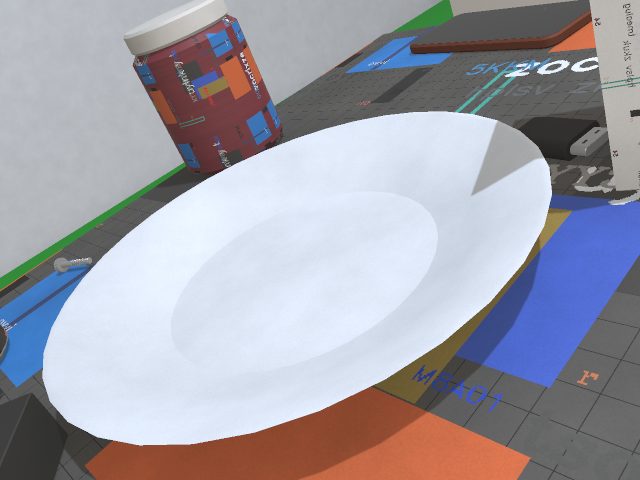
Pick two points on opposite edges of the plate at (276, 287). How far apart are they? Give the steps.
Physical size ≈ 20.9 cm
Edges: (49, 396), (544, 159)
Apparent size = √((544 - 49)² + (396 - 159)²) = 549 px
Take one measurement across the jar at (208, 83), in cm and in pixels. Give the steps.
Physical size ≈ 7.7 cm
Edges: (156, 109), (255, 62)
Apparent size = √((255 - 156)² + (109 - 62)²) = 110 px
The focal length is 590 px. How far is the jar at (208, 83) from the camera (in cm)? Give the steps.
Distance from the camera = focal length · physical size / apparent size = 590 · 7.7 / 110 = 41.3 cm
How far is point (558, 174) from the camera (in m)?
0.263
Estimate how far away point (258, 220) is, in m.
0.328
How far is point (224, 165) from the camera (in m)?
0.420
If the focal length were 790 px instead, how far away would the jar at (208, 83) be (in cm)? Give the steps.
Distance from the camera = focal length · physical size / apparent size = 790 · 7.7 / 110 = 55.3 cm
